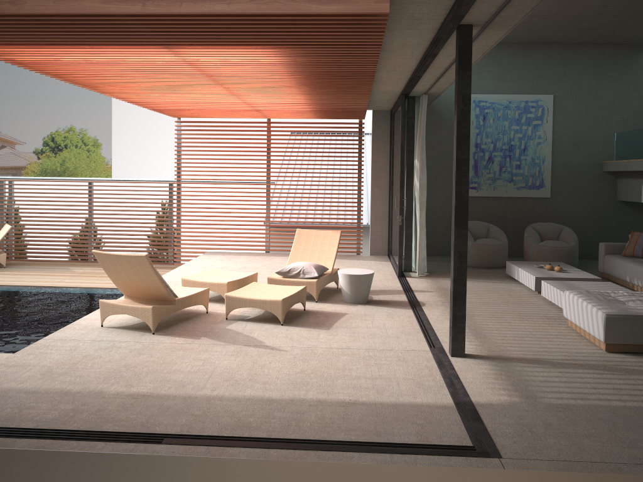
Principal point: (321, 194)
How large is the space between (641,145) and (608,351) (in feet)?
20.3

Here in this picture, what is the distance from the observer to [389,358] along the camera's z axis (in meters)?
4.98

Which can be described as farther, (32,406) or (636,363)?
(636,363)

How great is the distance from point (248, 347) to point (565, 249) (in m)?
6.63

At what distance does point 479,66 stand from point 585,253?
4323 millimetres

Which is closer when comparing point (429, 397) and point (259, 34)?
point (429, 397)

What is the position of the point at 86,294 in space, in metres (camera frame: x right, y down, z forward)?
(-3.73, 1.58, 8.80)

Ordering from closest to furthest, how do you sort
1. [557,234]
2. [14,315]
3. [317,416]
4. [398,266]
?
[317,416] → [14,315] → [398,266] → [557,234]

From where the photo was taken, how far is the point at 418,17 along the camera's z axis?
467 centimetres

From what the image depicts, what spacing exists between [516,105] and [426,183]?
135 inches

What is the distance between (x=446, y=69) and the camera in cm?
683

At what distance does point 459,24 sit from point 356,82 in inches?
83.1

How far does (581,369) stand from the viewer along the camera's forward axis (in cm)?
468

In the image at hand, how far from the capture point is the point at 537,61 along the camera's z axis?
1108 cm

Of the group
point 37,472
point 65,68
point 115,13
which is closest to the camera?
point 37,472

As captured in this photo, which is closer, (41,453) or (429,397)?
(41,453)

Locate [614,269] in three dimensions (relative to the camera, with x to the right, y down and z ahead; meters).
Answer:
(4.52, 1.16, 8.57)

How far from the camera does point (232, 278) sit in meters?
7.21

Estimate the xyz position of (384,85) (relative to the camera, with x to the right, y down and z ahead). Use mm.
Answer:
(934, -1611, 8214)

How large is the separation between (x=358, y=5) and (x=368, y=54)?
4.48 feet

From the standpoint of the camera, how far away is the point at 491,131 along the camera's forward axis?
11.1 metres

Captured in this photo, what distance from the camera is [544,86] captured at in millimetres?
11088

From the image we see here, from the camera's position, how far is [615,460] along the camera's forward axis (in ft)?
10.4
